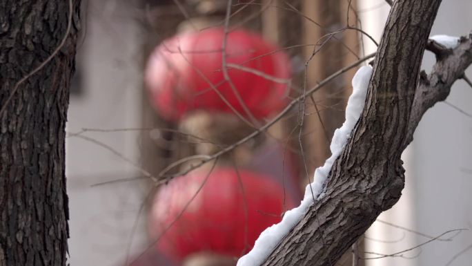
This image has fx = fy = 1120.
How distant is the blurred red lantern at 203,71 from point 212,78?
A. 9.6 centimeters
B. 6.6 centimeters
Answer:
B
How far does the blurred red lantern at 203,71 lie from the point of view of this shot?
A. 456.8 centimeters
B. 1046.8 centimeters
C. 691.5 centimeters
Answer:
A
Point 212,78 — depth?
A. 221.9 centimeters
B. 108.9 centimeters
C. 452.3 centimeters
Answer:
C
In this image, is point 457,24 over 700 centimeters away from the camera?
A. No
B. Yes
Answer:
A
